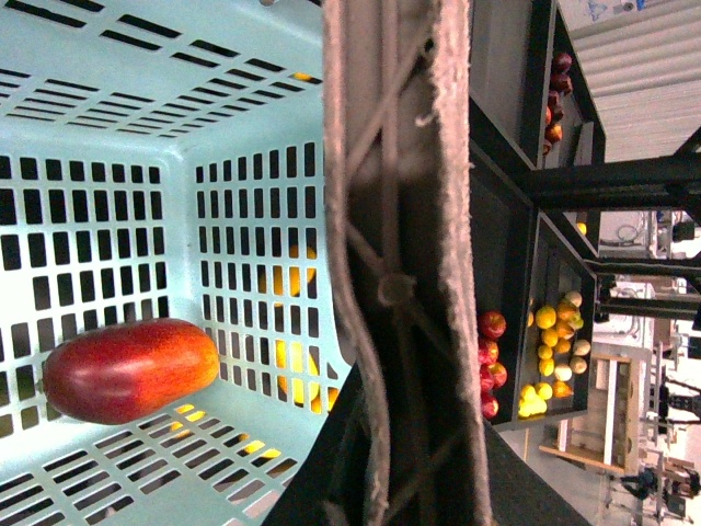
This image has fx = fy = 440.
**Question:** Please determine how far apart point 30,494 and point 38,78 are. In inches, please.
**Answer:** 9.2 inches

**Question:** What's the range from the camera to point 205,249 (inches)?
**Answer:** 15.0 inches

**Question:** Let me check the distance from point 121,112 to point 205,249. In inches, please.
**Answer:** 6.0 inches

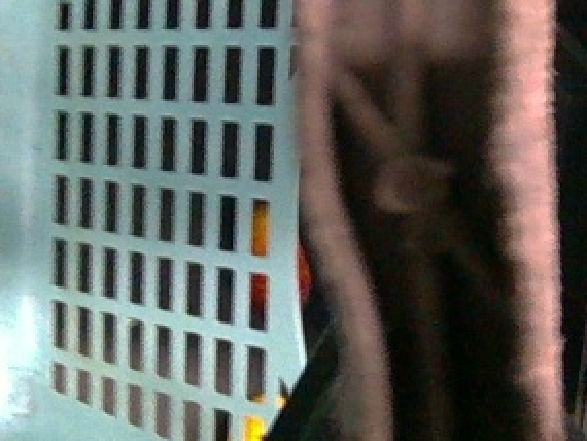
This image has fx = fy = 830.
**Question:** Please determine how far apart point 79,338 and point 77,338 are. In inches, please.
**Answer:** 0.6 inches

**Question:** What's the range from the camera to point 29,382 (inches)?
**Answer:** 14.7 inches

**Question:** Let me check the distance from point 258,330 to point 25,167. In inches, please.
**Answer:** 5.3 inches

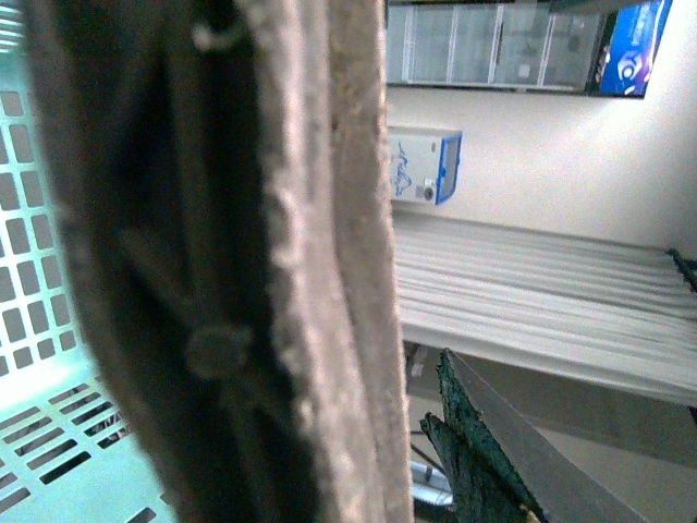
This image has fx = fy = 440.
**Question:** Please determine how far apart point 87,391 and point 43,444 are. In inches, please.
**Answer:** 1.6 inches

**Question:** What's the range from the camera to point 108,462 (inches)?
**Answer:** 9.7 inches

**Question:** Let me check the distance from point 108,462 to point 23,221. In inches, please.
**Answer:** 5.9 inches

